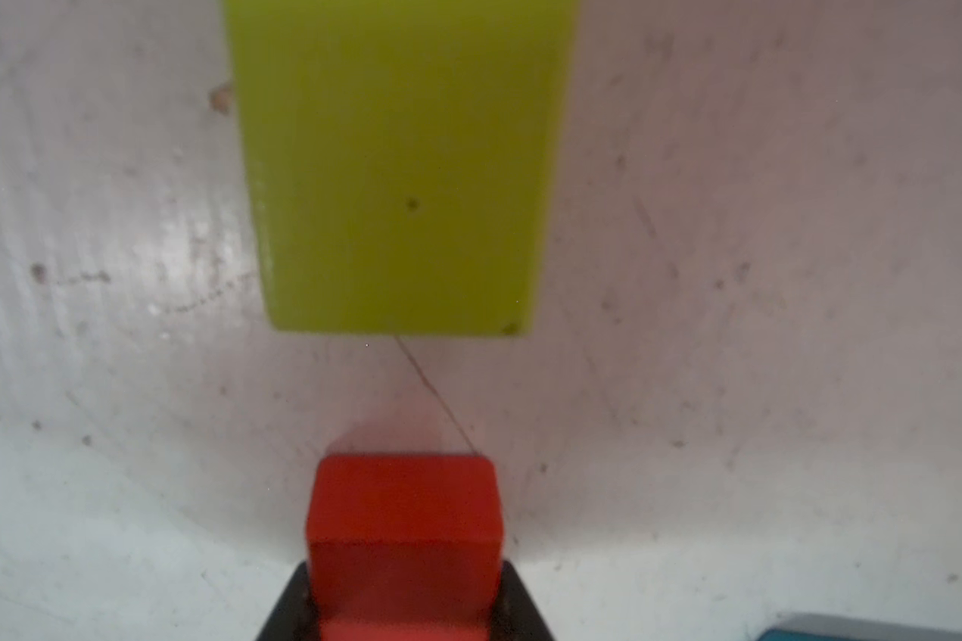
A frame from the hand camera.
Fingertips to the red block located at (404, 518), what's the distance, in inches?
Around 1.0 inches to the red block located at (404, 518).
